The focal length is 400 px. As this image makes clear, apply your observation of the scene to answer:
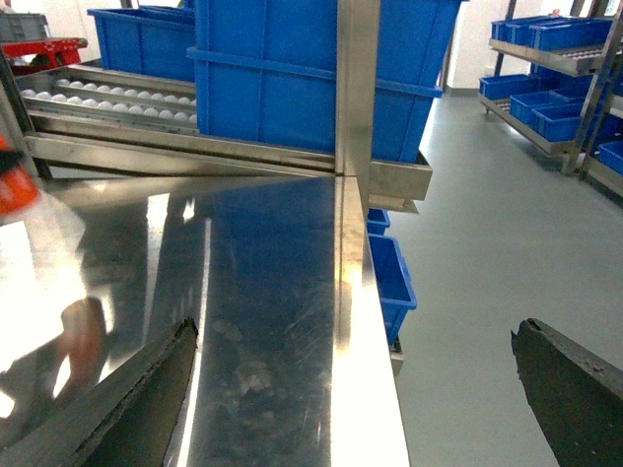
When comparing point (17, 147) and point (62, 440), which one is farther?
point (17, 147)

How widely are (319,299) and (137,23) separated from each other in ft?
3.542

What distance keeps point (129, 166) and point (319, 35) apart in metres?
0.428

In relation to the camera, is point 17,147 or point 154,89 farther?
point 154,89

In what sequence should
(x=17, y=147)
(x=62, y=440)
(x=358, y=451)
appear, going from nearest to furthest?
(x=62, y=440) < (x=358, y=451) < (x=17, y=147)

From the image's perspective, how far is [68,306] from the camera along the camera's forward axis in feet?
1.381

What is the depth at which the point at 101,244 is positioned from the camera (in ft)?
1.746

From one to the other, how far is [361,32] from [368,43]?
0.067 feet

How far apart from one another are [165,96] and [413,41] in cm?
74.4

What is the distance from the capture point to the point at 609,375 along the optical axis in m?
0.074

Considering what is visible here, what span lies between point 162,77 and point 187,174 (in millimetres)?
600

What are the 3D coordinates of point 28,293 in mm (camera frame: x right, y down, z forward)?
(-317, 67, 442)

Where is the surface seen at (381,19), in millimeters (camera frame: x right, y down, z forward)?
(121, -369, 679)

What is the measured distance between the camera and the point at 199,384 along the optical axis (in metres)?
0.332

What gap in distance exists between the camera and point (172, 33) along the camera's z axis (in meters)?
1.136

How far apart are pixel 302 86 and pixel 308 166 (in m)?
0.151

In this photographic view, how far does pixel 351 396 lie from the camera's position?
31.9 cm

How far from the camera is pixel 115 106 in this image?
0.962 m

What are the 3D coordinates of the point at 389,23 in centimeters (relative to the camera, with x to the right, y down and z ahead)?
(13.5, -36.4, 68.2)

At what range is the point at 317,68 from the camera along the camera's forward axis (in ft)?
2.396

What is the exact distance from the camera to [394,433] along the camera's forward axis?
290mm

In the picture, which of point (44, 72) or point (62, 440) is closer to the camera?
point (62, 440)

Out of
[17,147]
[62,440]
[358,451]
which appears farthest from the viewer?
[17,147]
